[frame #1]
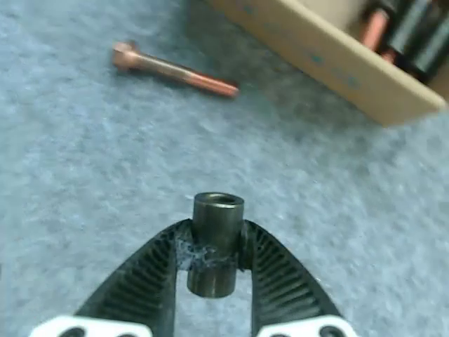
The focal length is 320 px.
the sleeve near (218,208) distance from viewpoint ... 10.7 centimeters
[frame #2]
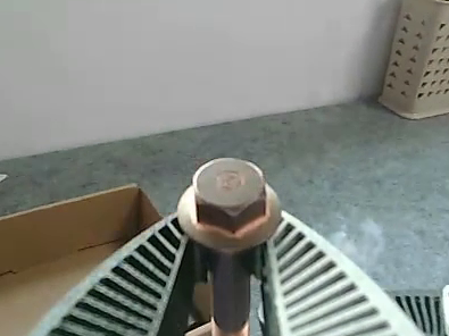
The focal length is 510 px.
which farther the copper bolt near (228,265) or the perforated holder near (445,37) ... the perforated holder
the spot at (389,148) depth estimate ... 61.6 centimeters
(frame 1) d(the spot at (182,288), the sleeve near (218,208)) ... 10.1 centimeters
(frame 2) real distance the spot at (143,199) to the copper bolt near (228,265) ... 30.3 centimeters
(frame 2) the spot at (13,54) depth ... 46.5 centimeters
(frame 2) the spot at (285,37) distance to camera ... 60.0 centimeters
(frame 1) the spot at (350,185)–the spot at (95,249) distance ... 15.5 centimeters
